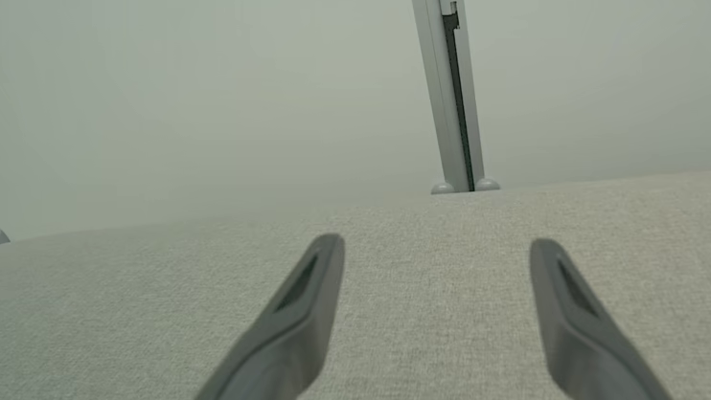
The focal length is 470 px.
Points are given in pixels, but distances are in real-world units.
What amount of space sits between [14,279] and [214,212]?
412mm

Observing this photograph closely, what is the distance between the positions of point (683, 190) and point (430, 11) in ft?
1.341

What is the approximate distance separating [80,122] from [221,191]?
0.260 meters

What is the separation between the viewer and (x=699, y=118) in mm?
555

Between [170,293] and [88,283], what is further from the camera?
[88,283]

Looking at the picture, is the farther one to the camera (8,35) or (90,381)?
(8,35)

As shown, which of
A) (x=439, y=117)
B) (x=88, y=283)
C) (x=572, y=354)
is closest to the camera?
(x=572, y=354)

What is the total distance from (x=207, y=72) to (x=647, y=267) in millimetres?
681

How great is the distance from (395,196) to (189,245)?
1.243 feet

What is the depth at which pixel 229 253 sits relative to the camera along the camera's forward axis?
0.409m

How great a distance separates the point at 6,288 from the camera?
0.467 m

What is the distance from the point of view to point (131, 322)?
34.5cm

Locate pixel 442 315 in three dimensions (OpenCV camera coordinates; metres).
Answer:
(0.049, 0.066, 0.261)

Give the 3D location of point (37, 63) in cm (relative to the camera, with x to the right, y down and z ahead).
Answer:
(-50.7, -21.9, 85.1)

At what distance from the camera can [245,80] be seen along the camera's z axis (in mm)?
748

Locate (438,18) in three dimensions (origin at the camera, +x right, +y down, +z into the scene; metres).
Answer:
(0.110, -0.242, 0.623)

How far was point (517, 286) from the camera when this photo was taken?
0.876 ft

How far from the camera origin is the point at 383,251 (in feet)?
1.128

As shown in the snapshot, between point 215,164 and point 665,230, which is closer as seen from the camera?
point 665,230

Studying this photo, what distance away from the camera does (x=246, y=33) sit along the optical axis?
28.03 inches

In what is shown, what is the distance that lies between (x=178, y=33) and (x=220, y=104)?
11.2cm

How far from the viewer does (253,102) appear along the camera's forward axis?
76.1 cm

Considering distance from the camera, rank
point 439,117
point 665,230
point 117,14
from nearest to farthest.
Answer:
point 665,230, point 439,117, point 117,14
